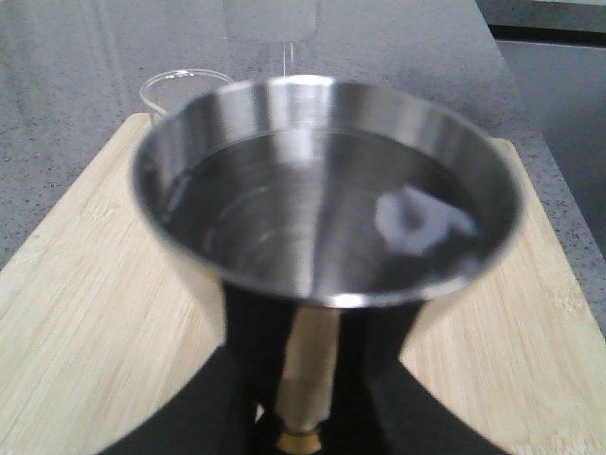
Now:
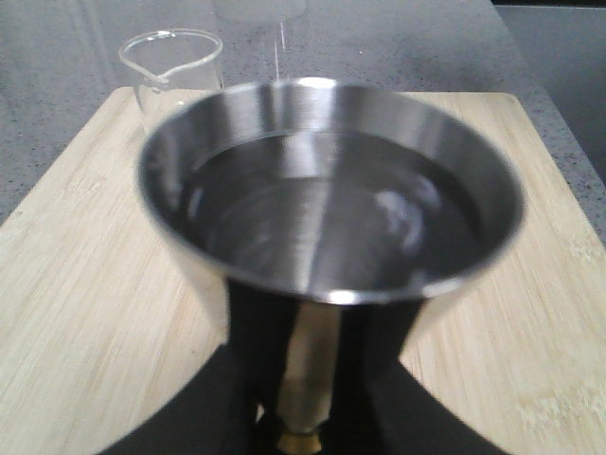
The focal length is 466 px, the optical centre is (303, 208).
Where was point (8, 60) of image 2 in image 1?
[27, 76]
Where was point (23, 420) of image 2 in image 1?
[37, 441]
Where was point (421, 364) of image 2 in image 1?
hidden
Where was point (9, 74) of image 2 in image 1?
[28, 91]
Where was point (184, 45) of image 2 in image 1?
[200, 84]
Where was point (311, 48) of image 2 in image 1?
hidden
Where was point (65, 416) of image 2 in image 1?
[76, 439]
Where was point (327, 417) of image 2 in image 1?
on the gripper
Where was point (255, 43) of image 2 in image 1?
[265, 71]
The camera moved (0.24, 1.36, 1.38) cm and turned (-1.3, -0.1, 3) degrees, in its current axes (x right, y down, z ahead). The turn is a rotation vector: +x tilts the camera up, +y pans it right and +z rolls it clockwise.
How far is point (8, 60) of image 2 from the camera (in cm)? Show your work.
Same point in image 1: (27, 76)
Lens distortion: small
Corrected for the turn = (27, 76) rotated by (1.3, 0.1, -3) degrees = (20, 79)
Parallax in y = 79 - 60 = 19 px
Pixels from centre = 79 - 208 = -129 px
Depth = (focal length * move down - pixels from centre * move ahead) / parallax = (466 * 1.36 - (-129) * 1.38) / 19 = (633.76 - (-178.02)) / 19 = 811.78 / 19 = 42.7 cm
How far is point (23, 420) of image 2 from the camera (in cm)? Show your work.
Same point in image 1: (37, 441)
Lens distortion: small
Corrected for the turn = (37, 441) rotated by (1.3, 0.1, -3) degrees = (53, 441)
Parallax in x = 53 - 23 = 30 px
Pixels from centre = 53 - 303 = -250 px
Depth = (focal length * move right - pixels from centre * move ahead) / parallax = (466 * 0.24 - (-250) * 1.38) / 30 = (111.84 - (-345)) / 30 = 456.84 / 30 = 15.2 cm
